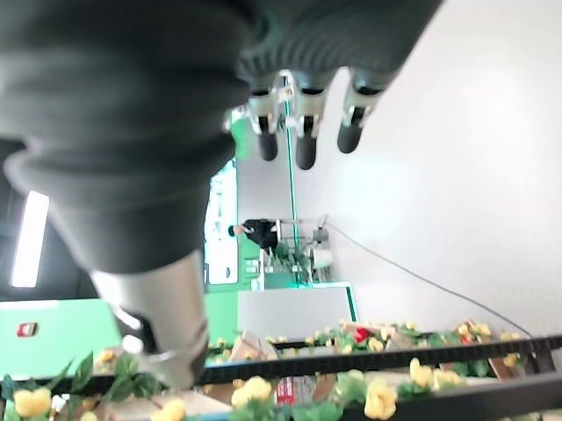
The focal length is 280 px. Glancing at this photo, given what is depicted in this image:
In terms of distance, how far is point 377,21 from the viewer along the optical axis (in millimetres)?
74

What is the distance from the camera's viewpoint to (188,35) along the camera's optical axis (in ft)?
0.166

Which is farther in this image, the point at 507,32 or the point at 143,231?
the point at 507,32

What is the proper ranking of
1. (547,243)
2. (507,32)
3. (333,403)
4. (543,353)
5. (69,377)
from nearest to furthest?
(333,403) → (69,377) → (543,353) → (547,243) → (507,32)

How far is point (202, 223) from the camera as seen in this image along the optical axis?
8.2cm

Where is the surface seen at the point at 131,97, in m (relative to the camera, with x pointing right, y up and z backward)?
(-0.026, 0.024, -0.052)

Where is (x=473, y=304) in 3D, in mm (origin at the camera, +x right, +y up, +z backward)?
(856, -341, -1142)

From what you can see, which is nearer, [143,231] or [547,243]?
[143,231]

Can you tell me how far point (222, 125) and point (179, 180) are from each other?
0.057 feet

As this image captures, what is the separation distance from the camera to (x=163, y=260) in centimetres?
7.8

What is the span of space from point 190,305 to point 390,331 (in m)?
0.953

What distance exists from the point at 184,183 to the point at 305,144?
0.137m

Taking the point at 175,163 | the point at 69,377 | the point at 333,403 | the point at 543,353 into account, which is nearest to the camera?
the point at 175,163

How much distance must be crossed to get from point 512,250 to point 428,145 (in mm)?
738

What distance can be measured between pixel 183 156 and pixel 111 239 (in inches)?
1.16

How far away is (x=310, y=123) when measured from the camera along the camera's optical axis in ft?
0.555

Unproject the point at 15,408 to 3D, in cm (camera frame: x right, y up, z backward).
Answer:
(-26.2, -19.3, -27.9)

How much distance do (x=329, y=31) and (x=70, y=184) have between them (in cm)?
7.6

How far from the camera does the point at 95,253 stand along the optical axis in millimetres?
74

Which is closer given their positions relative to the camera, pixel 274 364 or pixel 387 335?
pixel 274 364

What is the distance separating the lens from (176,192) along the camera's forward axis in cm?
6.7

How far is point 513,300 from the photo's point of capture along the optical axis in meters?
0.954

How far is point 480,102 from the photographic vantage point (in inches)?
44.37
